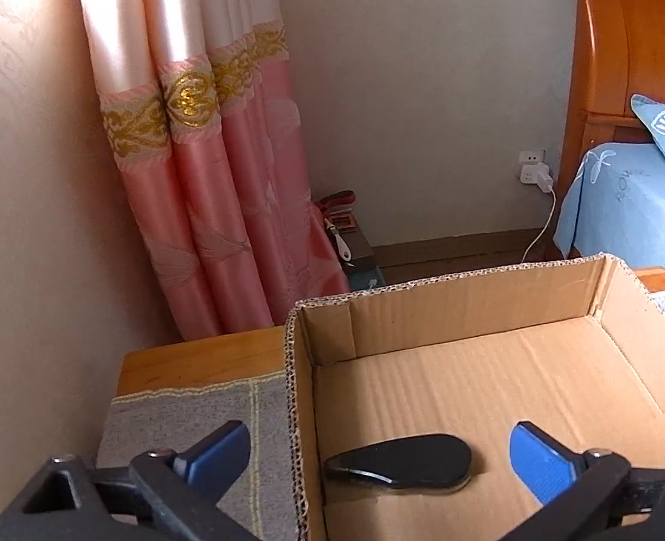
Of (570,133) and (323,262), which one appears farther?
(570,133)

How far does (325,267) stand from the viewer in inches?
36.40

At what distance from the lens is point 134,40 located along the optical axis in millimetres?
319

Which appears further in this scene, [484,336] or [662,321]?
[484,336]

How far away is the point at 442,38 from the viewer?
37.86 inches

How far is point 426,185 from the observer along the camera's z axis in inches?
47.21

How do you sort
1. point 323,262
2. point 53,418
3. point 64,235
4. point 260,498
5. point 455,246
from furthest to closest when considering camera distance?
point 455,246
point 323,262
point 64,235
point 53,418
point 260,498

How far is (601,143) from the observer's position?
0.935 meters

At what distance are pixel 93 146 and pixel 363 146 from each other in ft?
2.636

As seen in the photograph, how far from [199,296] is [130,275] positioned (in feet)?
0.288

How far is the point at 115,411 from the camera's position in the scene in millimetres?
320

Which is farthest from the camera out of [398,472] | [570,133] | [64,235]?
[570,133]

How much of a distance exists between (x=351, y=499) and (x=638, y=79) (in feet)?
3.750

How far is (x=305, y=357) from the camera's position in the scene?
29.9 centimetres

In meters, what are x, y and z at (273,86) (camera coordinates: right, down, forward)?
(-0.109, -0.322, 0.725)

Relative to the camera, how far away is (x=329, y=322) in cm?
29.9

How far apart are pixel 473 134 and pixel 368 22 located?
0.417m

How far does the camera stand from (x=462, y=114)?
108.7cm

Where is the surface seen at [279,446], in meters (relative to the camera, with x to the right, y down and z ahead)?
(-0.038, 0.118, 0.282)

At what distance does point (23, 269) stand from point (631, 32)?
1.227 metres

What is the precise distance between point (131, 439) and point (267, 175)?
0.393 meters

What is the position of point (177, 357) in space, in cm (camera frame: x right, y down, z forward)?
(-13.6, 7.2, 36.2)

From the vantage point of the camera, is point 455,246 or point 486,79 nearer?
point 486,79
